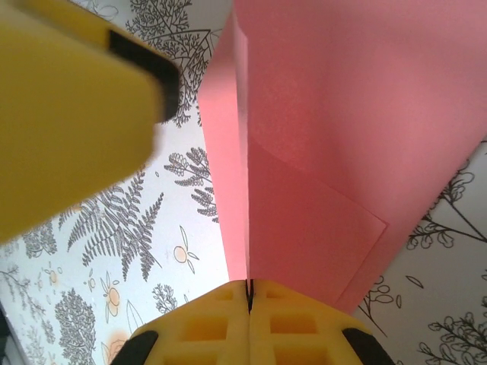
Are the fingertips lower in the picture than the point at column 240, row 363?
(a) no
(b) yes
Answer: a
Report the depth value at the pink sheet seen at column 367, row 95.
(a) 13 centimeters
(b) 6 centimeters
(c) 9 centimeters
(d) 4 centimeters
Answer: c
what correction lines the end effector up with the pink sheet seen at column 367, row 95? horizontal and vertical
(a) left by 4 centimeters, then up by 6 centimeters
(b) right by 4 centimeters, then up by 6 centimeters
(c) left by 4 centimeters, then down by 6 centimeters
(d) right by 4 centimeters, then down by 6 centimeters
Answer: b
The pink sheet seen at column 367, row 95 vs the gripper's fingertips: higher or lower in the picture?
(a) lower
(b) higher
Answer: b
